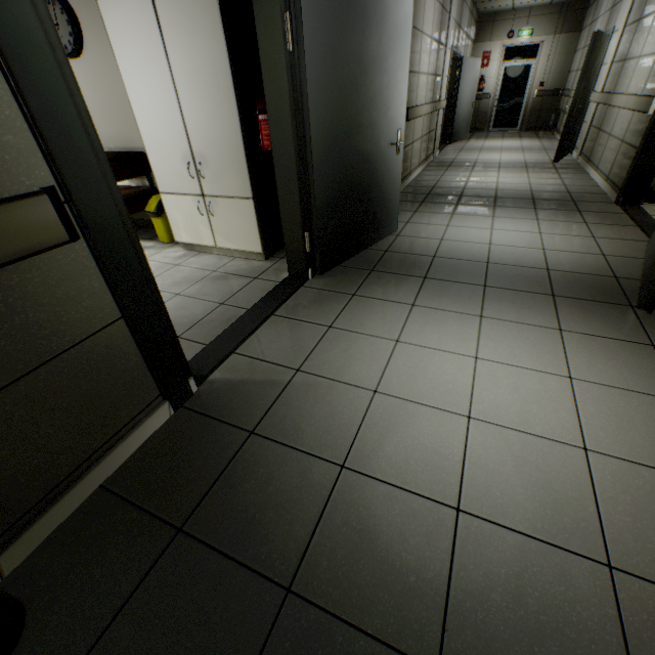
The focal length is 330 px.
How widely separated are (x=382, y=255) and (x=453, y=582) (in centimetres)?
283

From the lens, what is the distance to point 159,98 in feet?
9.46

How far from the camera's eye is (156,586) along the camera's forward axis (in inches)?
45.7

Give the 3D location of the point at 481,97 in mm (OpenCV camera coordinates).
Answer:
(5486, -8183, 11664)

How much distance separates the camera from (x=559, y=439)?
1.55 metres

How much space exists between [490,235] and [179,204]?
11.3 feet

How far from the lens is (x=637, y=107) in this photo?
14.2ft

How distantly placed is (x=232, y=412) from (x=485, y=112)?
14.5 metres

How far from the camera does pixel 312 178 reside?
2.56 metres

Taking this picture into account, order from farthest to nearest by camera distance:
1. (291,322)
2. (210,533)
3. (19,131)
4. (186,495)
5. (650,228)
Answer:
1. (650,228)
2. (291,322)
3. (186,495)
4. (210,533)
5. (19,131)

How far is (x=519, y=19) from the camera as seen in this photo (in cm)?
1031

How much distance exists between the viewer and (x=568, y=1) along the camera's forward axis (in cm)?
957

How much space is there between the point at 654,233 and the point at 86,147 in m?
4.27

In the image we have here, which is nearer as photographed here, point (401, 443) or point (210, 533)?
point (210, 533)

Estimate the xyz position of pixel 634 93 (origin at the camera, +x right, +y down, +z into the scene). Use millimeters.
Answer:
(4358, -3325, 4656)

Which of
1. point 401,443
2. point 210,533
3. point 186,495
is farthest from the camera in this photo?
point 401,443

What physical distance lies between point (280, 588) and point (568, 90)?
13433 millimetres

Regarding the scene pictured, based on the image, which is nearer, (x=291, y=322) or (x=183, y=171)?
(x=291, y=322)

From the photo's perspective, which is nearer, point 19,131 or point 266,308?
point 19,131

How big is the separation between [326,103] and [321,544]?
274cm

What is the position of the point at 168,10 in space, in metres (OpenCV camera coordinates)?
(-1.19, -2.38, 2.46)

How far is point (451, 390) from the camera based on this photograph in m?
1.84

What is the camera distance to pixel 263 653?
39.6 inches
